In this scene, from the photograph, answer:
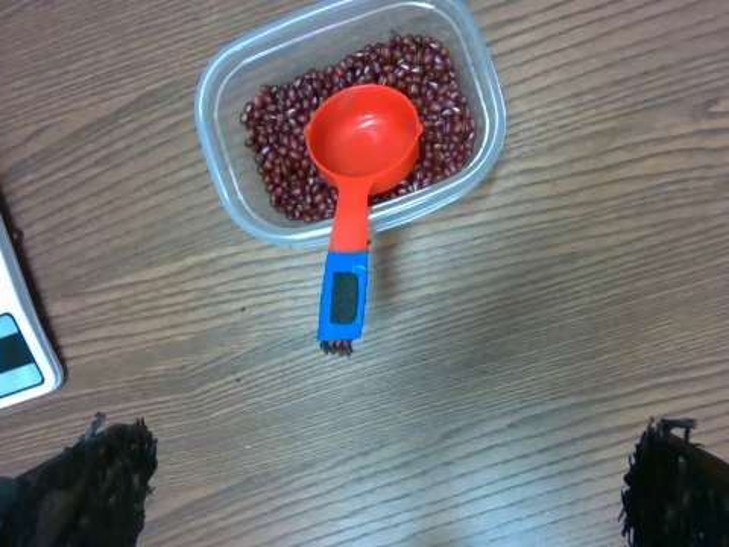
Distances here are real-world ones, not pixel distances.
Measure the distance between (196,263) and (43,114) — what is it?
0.502 ft

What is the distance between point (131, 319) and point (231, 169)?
0.157 meters

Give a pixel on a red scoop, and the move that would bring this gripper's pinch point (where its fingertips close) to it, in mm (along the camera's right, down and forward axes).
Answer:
[363, 137], offset (-6, -116, 200)

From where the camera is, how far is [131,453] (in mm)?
89

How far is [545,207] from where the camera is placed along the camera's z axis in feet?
1.043

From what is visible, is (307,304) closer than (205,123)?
No

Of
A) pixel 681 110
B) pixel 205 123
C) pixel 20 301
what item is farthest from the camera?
pixel 20 301

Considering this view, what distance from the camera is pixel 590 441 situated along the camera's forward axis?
32.4 cm

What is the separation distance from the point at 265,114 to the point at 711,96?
283 millimetres

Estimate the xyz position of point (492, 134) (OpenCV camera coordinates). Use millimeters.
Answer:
(67, -72, 251)

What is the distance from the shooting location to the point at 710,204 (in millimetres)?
303

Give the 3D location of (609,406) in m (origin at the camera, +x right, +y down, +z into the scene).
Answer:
(0.165, 0.090, 0.321)

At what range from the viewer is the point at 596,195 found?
0.313 m

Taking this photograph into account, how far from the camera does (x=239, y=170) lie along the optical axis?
286mm

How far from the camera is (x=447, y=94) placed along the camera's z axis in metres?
0.285

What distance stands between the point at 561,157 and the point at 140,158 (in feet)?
0.945

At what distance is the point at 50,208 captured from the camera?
367mm

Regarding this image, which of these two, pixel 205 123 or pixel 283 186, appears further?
pixel 283 186
